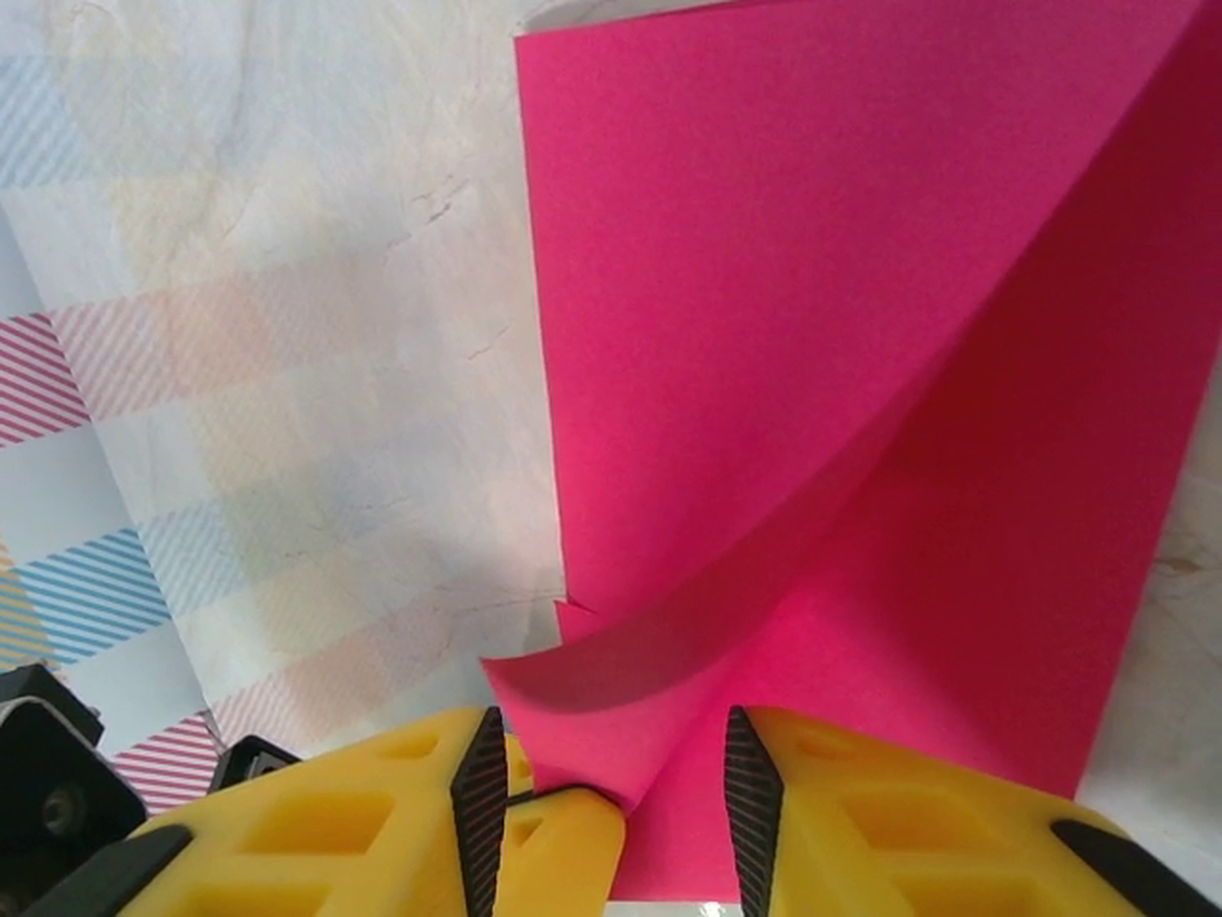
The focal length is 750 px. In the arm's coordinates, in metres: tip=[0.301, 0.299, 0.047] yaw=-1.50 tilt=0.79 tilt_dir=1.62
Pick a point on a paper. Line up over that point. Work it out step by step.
Paper: pixel (881, 277)
Where the gripper would land: (770, 622)
Offset right in the image ≈ 0.010 m
Offset up in the image ≈ 0.053 m
Image right, in the arm's axes = (cos(yaw), sin(yaw)) = (cos(-1.50), sin(-1.50)) = (0.071, -0.997)
Image up, in the arm's axes = (-sin(yaw), cos(yaw)) = (0.997, 0.071)
Move = offset right × image right + offset up × image up = 0.010 × (0.071, -0.997) + 0.053 × (0.997, 0.071) = (0.054, -0.006) m
Goal = tip + move = (0.301, 0.299) + (0.054, -0.006) = (0.355, 0.293) m
Distance to move = √(0.054² + (-0.006)²) = 0.054 m
Already lined up (within 0.02 m)? 0.054 ≥ 0.02, so no
